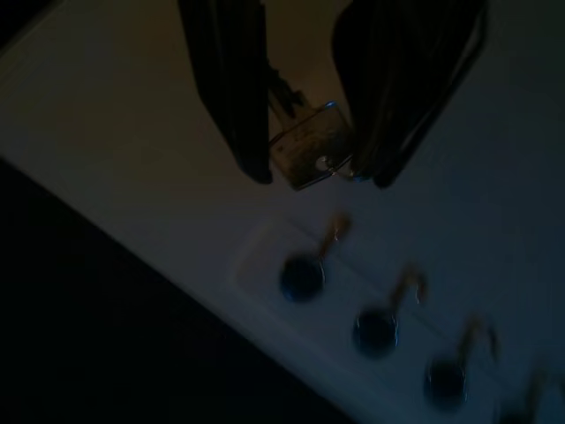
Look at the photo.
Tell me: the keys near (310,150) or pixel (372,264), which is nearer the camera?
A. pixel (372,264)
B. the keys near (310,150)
B. the keys near (310,150)
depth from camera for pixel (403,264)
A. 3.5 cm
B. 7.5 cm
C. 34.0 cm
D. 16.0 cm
D. 16.0 cm
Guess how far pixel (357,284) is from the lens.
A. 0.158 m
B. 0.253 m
A. 0.158 m
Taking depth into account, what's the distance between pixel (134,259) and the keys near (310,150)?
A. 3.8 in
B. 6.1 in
A. 3.8 in
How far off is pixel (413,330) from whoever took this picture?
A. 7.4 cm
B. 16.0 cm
B. 16.0 cm
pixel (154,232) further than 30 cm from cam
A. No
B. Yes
A. No
